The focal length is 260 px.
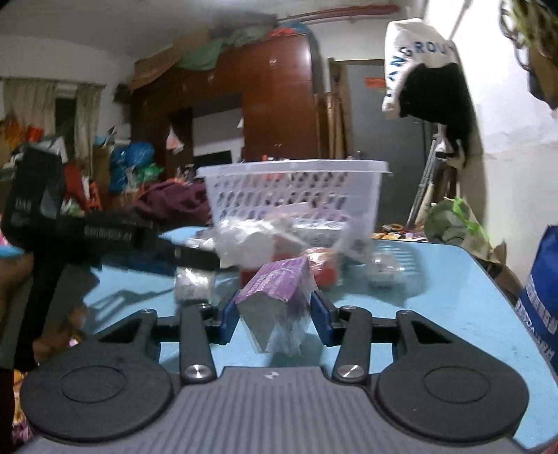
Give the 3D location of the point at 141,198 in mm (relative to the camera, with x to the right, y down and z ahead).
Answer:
(-707, -185, 1234)

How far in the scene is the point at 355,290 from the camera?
0.25 meters

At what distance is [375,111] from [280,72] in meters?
1.05

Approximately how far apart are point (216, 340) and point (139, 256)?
0.09 m

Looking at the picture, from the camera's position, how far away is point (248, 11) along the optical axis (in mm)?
2258

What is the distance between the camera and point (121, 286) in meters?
0.27

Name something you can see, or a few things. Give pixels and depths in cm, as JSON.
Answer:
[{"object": "basket", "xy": [296, 182], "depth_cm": 32.2}]

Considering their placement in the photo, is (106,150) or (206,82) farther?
(106,150)

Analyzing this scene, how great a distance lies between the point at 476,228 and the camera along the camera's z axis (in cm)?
60.1

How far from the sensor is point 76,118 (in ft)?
8.75

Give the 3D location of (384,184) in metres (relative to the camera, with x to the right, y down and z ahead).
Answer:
(1.120, -0.514, 2.490)

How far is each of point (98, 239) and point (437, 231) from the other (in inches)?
40.34

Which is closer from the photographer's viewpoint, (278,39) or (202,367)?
(202,367)

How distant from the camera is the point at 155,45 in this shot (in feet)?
9.63

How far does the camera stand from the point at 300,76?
87.44 inches

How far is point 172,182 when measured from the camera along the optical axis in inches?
46.84

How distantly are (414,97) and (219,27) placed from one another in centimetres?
272.1

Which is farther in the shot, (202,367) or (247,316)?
(247,316)
